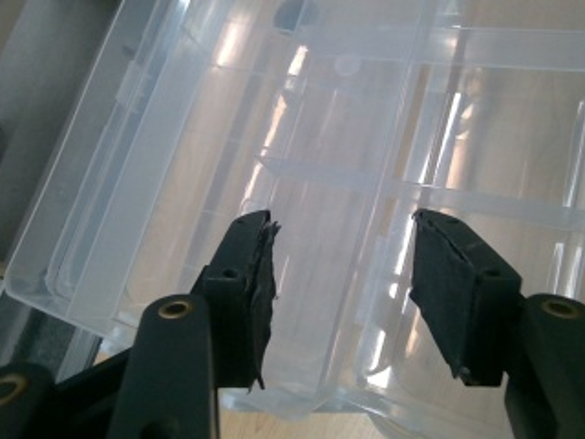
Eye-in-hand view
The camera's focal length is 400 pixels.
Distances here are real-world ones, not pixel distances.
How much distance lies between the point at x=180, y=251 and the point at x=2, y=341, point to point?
1.181 m

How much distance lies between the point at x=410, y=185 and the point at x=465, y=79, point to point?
0.105 m

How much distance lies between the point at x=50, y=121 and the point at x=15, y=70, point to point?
0.364 m

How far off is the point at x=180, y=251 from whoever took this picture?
0.392 m

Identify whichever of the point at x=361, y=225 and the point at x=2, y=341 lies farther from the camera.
The point at x=2, y=341

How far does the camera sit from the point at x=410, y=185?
0.329 m

